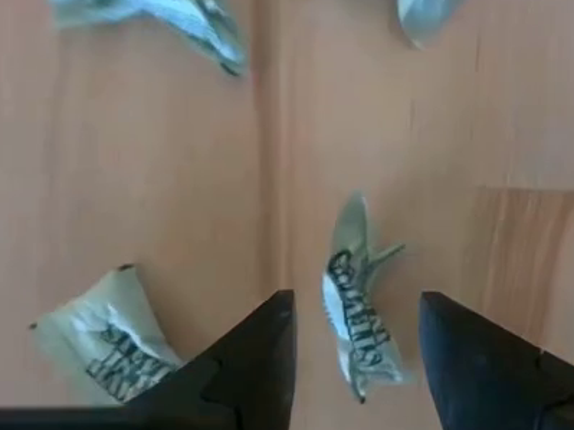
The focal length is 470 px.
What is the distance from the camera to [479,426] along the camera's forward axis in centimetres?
7.3

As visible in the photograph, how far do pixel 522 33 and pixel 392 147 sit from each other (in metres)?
0.048

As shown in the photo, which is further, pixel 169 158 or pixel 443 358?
pixel 169 158

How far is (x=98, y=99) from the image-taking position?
128 mm

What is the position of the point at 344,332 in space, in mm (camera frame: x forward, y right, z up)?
(123, 16, -32)

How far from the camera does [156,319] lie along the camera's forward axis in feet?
0.427

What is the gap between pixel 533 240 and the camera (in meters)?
0.127

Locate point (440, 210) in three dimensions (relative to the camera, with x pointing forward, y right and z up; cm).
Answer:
(12.8, 4.3, 0.1)

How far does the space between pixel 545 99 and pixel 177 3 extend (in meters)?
0.101

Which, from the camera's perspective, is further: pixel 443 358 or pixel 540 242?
pixel 540 242

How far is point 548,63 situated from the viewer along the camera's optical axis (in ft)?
0.412

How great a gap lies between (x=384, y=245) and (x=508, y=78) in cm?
5.8

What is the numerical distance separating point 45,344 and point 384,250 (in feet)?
0.317

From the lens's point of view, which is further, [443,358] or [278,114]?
[278,114]

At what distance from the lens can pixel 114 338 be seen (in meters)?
0.126

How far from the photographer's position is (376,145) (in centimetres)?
12.7

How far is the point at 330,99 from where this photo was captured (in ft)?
0.416

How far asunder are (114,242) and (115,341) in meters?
0.027

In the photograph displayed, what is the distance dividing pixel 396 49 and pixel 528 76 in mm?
38

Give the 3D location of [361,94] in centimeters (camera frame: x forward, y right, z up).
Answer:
(12.7, 2.1, 3.3)

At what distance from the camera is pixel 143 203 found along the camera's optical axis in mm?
129
